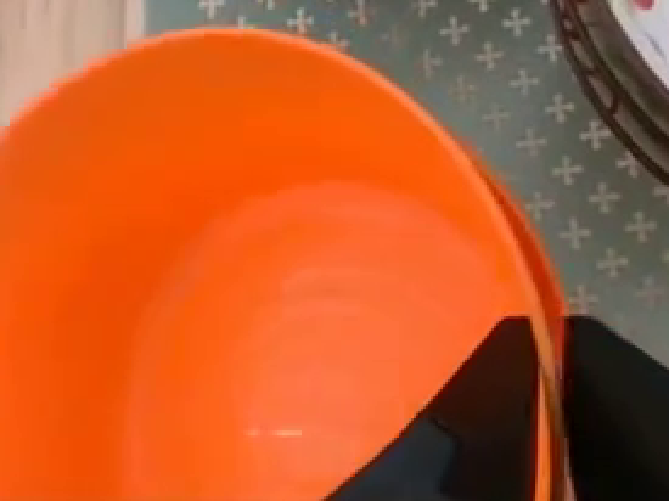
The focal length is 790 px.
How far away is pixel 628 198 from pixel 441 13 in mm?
68

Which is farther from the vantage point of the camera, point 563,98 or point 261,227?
point 563,98

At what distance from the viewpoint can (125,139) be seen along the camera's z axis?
0.507 ft

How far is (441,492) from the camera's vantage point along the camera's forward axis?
61 mm

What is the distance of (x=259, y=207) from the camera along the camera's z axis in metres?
0.166

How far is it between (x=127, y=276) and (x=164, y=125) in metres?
0.037

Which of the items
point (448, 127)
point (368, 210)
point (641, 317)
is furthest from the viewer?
point (448, 127)

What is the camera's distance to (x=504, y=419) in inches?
2.86

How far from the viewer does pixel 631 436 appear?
0.223ft

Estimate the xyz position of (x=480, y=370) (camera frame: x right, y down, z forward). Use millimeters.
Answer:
(16, 13, 85)

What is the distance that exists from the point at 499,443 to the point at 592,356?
0.078ft

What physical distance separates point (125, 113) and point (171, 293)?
0.137 ft

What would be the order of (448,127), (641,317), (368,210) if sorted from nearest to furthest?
1. (368,210)
2. (641,317)
3. (448,127)

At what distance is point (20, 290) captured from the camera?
16.6 cm

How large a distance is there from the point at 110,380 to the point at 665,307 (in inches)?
4.85

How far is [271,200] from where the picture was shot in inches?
6.49

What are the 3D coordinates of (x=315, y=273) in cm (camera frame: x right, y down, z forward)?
(-0.3, 0.5, 16.1)

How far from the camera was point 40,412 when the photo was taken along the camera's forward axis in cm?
17.0

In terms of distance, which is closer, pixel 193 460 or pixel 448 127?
pixel 193 460

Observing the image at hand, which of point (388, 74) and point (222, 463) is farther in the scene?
point (388, 74)

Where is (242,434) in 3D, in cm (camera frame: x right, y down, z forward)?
(-1.8, 3.7, 16.6)

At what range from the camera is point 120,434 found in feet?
0.576

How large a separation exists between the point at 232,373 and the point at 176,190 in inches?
1.52
